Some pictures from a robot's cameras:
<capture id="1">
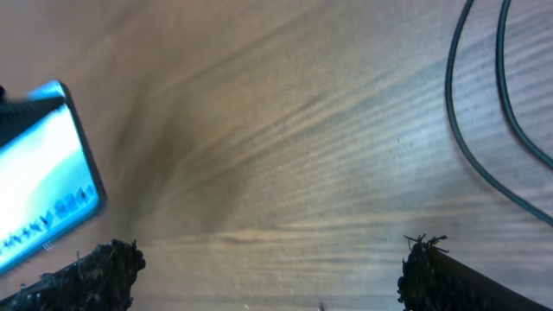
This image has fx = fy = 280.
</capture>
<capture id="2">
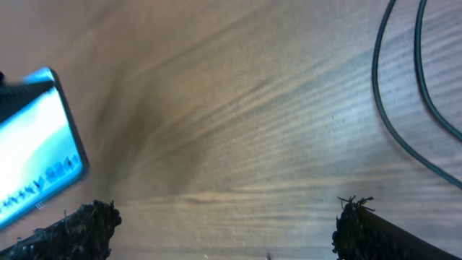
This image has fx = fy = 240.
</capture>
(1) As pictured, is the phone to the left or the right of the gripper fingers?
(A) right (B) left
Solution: (B) left
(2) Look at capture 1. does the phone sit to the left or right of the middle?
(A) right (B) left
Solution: (B) left
